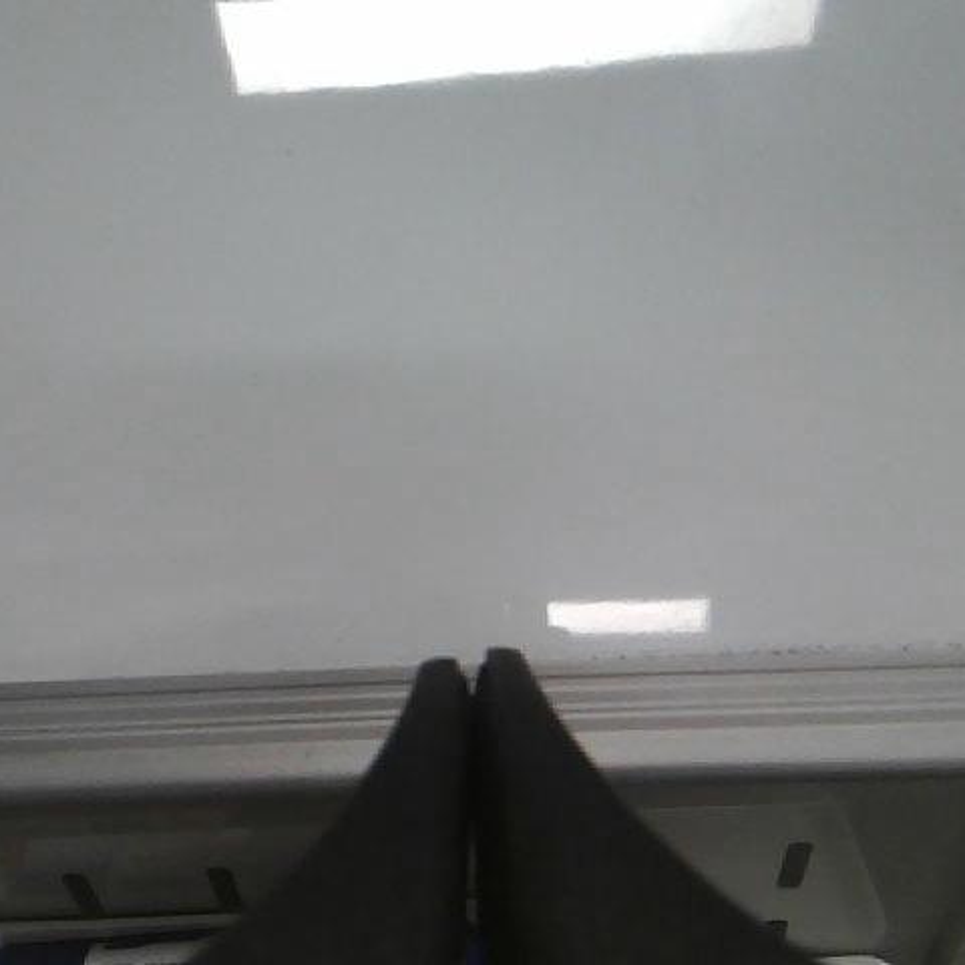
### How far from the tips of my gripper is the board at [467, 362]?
approximately 8.6 centimeters

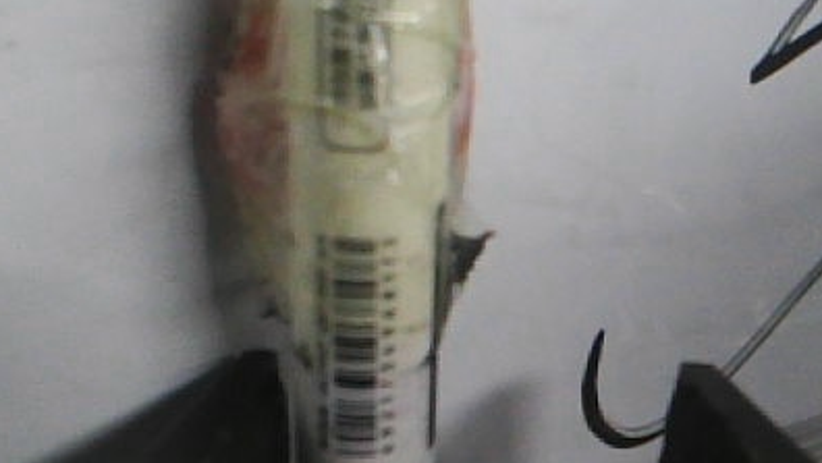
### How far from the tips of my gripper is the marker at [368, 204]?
approximately 3.5 centimeters

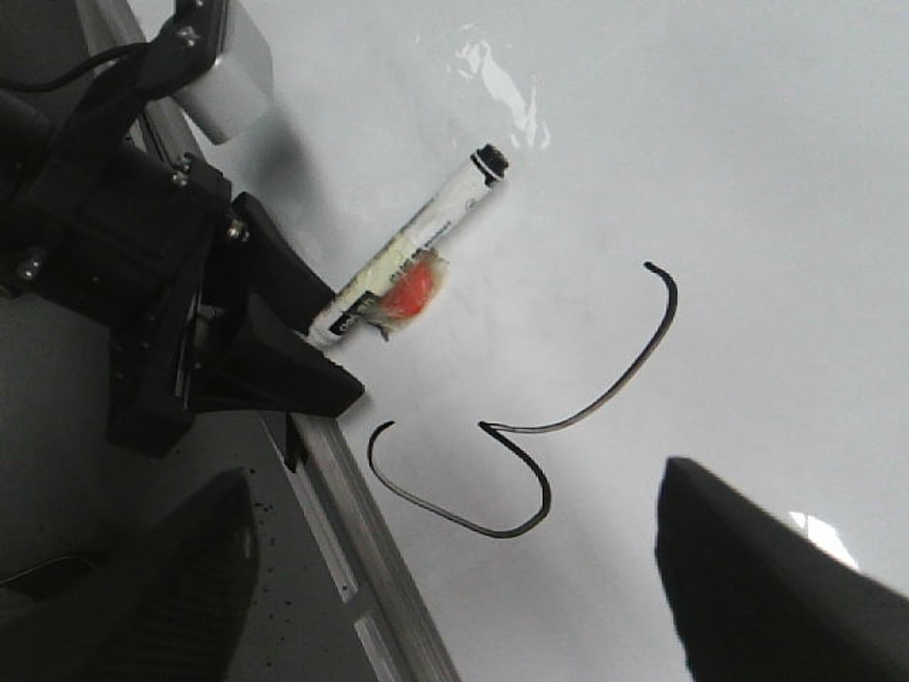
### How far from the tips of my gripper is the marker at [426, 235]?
approximately 18.8 centimeters

